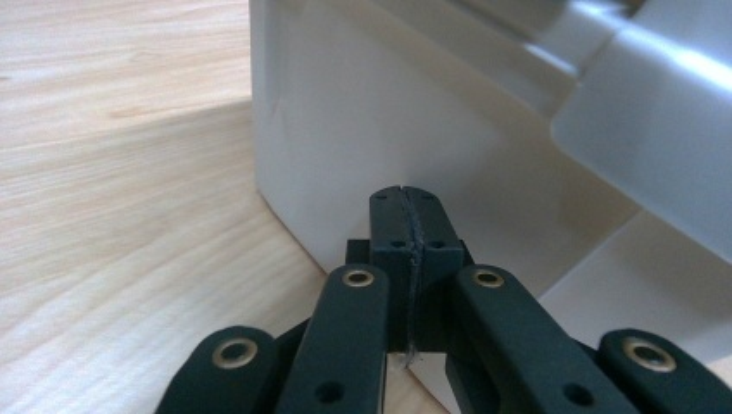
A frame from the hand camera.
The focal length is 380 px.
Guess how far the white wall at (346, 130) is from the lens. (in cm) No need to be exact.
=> 12 centimetres
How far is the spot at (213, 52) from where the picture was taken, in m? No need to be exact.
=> 0.28 metres
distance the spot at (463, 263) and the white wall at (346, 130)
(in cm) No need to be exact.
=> 6 centimetres
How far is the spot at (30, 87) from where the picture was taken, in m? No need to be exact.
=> 0.21 metres
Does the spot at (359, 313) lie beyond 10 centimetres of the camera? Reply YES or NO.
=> NO
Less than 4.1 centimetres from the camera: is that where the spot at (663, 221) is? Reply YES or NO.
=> NO
